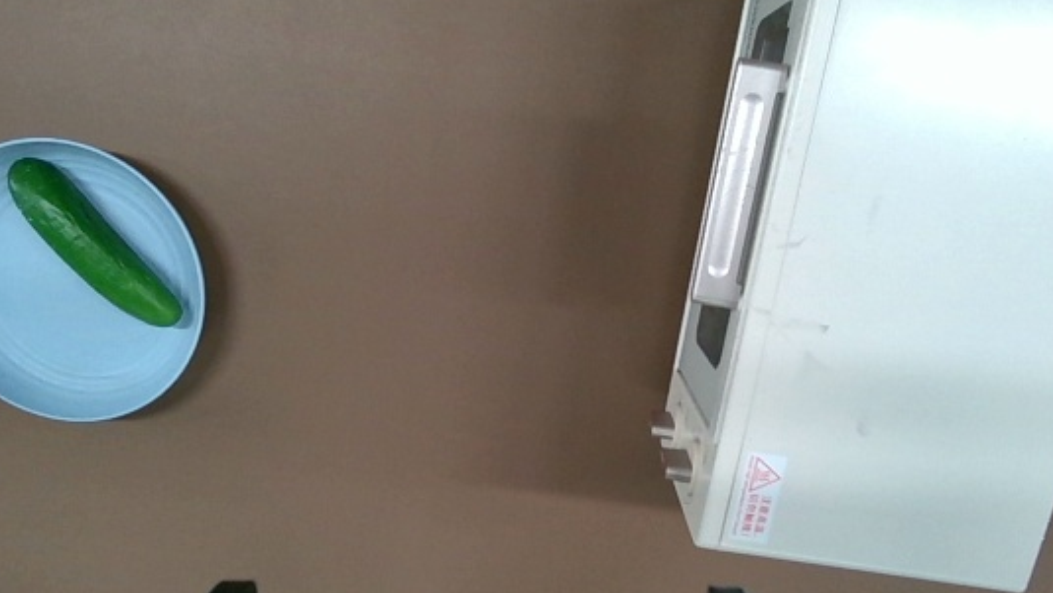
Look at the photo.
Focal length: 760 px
Prompt: Estimate where the cucumber is relative to the camera in 3D, returning x, y, z in inches with axes x right, y down, z forward.
Response: (-14.7, -3.8, 22.3)

Prompt: I need the 3D location of the silver bar handle in the camera's coordinate frame (x right, y down, z forward). What is it in inches?
Response: (4.4, -5.1, 15.8)

